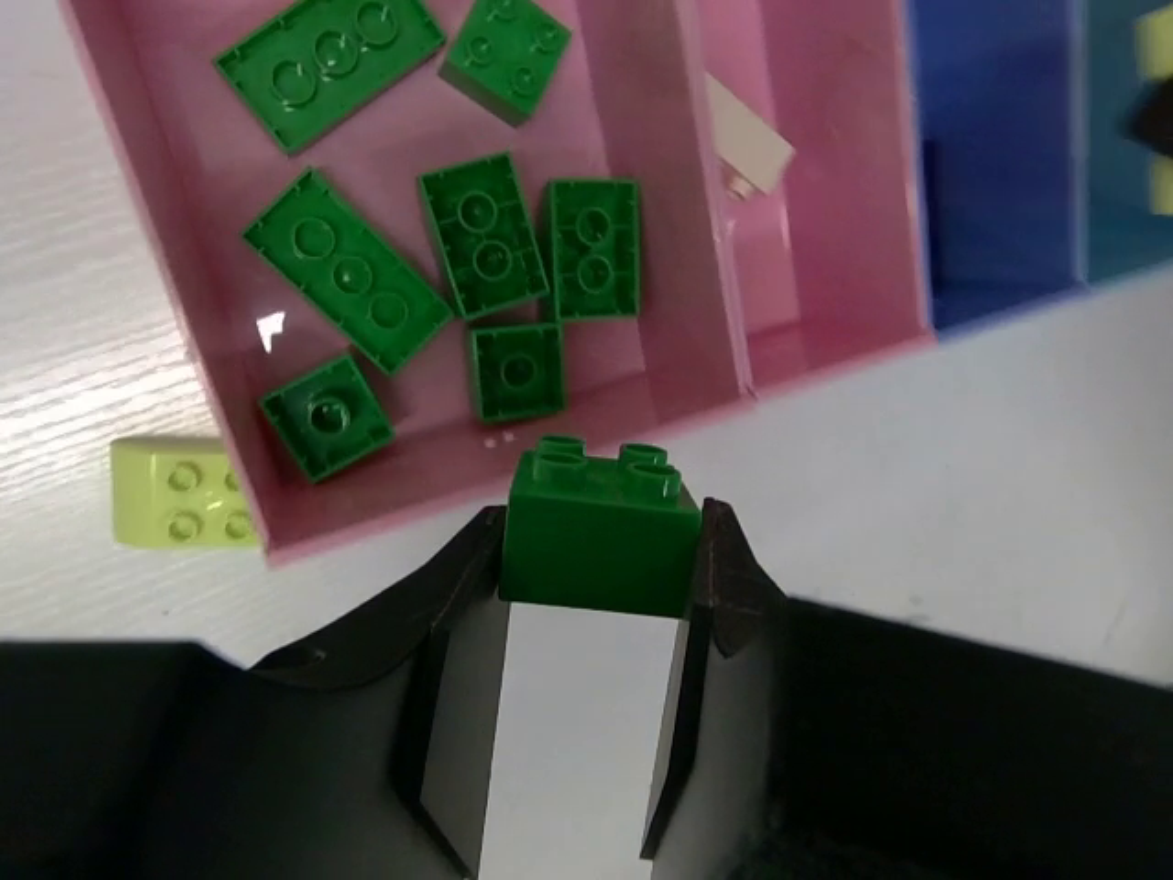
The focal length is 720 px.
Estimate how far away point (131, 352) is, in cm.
23.0
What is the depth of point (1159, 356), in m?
0.401
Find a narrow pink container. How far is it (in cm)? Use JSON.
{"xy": [825, 239], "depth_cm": 28.1}
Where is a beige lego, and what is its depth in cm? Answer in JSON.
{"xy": [746, 143], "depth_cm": 25.0}
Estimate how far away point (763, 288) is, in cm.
30.2
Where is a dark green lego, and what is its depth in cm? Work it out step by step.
Position in the image: (600, 519)
Endpoints: (508, 515), (697, 536)
Apparent size = √((697 − 508)² + (536 − 515)²) = 190 px
True size ≈ 3.1 cm
Depth = focal length × true size ÷ apparent size = 720 × 3.1 ÷ 190 = 11.7 cm
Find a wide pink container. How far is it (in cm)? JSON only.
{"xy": [622, 101], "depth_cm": 24.5}
